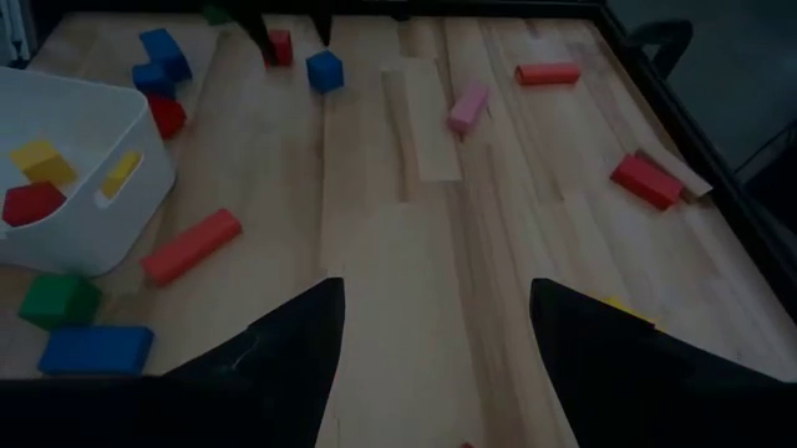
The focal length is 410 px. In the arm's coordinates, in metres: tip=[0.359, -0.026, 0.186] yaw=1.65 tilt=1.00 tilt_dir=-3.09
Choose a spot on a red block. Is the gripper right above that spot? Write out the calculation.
Red block: pixel (208, 235)
Going straight down, the gripper lands at: (406, 430)
Offset right in the picture ≈ -0.162 m
Offset up in the picture ≈ 0.138 m
Picture right, in the arm's axes = (cos(yaw), sin(yaw)) = (cos(1.65), sin(1.65)) = (-0.079, 0.997)
Picture up, in the arm's axes = (-sin(yaw), cos(yaw)) = (-0.997, -0.079)
Move = offset right × picture right + offset up × picture up = -0.162 × (-0.079, 0.997) + 0.138 × (-0.997, -0.079) = (-0.125, -0.172) m
Target = tip + move = (0.359, -0.026) + (-0.125, -0.172) = (0.234, -0.198) m
Distance to move = √((-0.125)² + (-0.172)²) = 0.213 m
Lined up (within 0.02 m)? 0.213 ≥ 0.02, so no
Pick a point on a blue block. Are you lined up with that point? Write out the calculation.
Blue block: pixel (90, 350)
Going straight down, the gripper lands at: (406, 430)
Offset right in the picture ≈ -0.213 m
Offset up in the picture ≈ 0.043 m
Picture right, in the arm's axes = (cos(yaw), sin(yaw)) = (cos(1.65), sin(1.65)) = (-0.079, 0.997)
Picture up, in the arm's axes = (-sin(yaw), cos(yaw)) = (-0.997, -0.079)
Move = offset right × picture right + offset up × picture up = -0.213 × (-0.079, 0.997) + 0.043 × (-0.997, -0.079) = (-0.026, -0.216) m
Target = tip + move = (0.359, -0.026) + (-0.026, -0.216) = (0.333, -0.242) m
Distance to move = √((-0.026)² + (-0.216)²) = 0.218 m
Lined up (within 0.02 m)? 0.218 ≥ 0.02, so no
